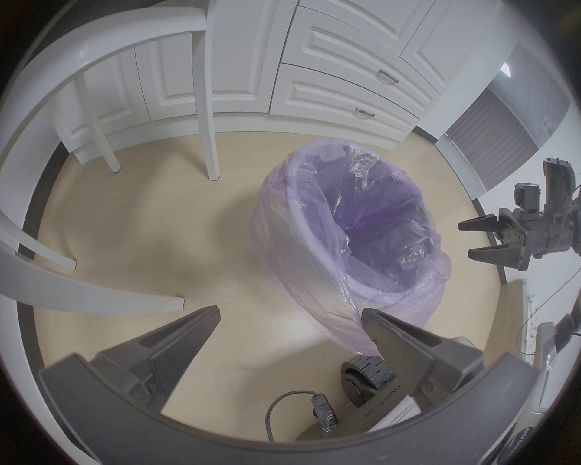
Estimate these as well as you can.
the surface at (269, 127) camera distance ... 21.1 in
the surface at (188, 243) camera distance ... 12.6 in
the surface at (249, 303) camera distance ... 12.0 in
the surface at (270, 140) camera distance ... 21.1 in
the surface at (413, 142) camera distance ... 44.8 in
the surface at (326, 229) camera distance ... 5.6 in
